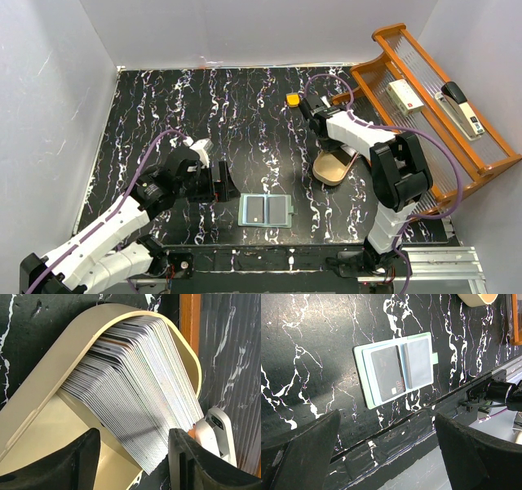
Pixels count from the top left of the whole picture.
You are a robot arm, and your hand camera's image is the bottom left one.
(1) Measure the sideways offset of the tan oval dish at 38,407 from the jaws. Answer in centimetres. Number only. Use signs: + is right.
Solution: -4.4
